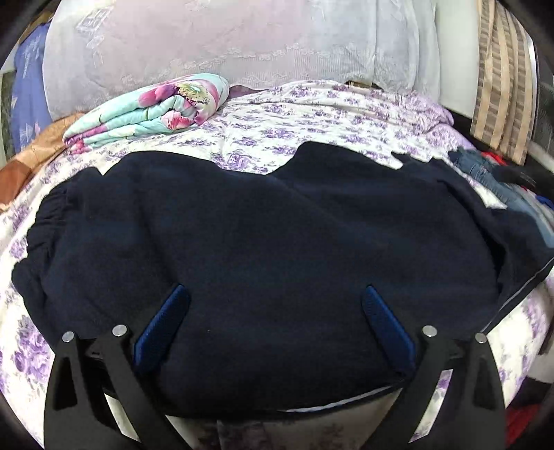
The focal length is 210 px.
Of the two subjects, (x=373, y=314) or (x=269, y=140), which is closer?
(x=373, y=314)

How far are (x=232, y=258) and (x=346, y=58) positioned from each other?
87.7 cm

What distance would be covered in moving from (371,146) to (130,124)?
53.4 cm

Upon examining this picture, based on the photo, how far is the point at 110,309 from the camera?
0.081 meters

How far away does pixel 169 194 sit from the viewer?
14.0 centimetres

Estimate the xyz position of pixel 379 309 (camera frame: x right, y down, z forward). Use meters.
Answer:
(0.049, 0.039, 0.086)

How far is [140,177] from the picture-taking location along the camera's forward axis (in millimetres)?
139

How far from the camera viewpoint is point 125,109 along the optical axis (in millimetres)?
343

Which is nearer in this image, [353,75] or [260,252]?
[260,252]

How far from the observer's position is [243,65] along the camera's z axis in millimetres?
631

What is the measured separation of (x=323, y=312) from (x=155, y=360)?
8.4 cm

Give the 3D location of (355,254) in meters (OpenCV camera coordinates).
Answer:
(0.050, 0.017, 0.127)

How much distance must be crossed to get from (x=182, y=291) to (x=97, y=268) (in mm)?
58

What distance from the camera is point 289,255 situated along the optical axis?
126mm

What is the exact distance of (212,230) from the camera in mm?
132

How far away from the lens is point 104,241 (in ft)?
0.336

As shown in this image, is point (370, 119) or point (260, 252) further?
point (370, 119)
